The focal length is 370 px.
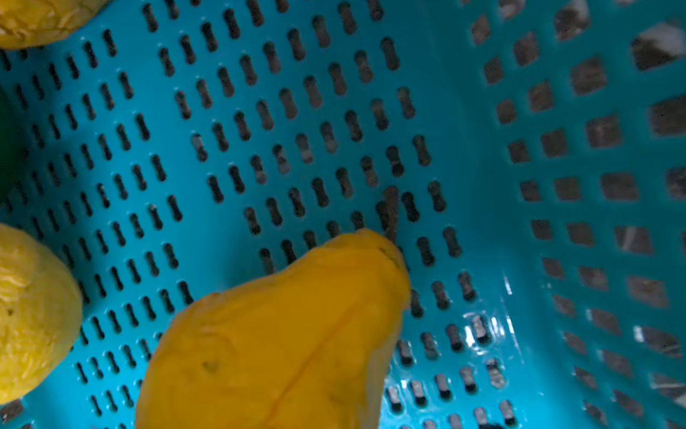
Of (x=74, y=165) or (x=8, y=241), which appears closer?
(x=8, y=241)

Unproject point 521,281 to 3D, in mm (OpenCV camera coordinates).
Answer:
(55, 20, 121)

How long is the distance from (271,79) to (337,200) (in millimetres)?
45

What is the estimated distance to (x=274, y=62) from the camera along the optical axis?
0.415 feet

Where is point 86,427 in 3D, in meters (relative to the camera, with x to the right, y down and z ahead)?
(-0.114, 0.089, 0.144)

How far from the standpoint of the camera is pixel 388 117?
0.123 meters

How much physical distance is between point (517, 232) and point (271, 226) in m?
0.079

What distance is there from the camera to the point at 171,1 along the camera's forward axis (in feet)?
0.417

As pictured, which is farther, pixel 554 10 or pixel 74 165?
pixel 74 165

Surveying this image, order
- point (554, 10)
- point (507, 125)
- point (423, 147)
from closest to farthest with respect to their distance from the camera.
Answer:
point (554, 10) → point (507, 125) → point (423, 147)

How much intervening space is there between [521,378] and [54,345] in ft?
0.519

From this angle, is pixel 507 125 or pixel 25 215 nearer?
pixel 507 125

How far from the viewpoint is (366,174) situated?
127 millimetres

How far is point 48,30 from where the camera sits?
10.8cm

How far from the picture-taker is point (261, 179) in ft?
0.428

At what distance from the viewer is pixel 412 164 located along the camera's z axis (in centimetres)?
12.4

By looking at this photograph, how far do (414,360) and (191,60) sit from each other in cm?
12.8

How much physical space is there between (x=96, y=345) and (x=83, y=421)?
0.118 ft

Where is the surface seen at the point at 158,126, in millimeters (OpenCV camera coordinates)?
(-68, -30, 128)

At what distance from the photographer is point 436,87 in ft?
0.396

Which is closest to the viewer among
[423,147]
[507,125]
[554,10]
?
[554,10]

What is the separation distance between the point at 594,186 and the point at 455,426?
0.093 metres

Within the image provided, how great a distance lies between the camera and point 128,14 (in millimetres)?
125
